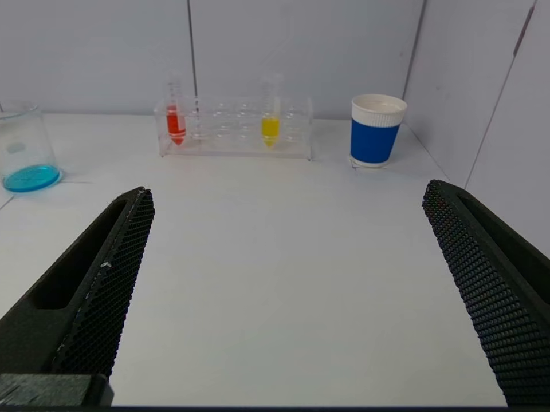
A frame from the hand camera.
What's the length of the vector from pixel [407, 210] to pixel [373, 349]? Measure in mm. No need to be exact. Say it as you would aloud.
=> Two hundred twenty millimetres.
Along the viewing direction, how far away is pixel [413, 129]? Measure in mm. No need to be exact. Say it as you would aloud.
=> Six hundred seventy-seven millimetres.
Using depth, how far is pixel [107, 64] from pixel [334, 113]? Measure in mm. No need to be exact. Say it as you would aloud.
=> Four hundred thirty-nine millimetres.
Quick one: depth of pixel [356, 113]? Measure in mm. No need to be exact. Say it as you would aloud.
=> Five hundred twenty-eight millimetres.
